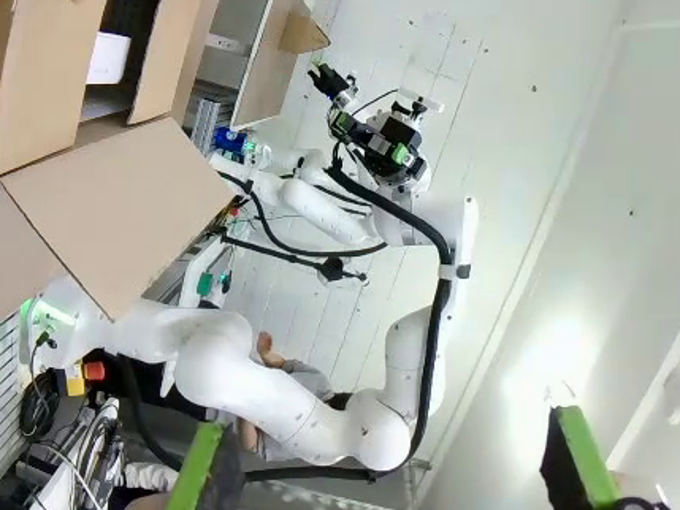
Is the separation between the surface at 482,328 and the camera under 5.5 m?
yes
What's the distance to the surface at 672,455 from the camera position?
roughly 1.7 m
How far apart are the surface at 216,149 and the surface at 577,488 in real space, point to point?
roughly 2.0 m
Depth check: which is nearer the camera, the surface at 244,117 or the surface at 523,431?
the surface at 244,117
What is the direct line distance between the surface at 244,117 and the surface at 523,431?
roughly 2.1 m
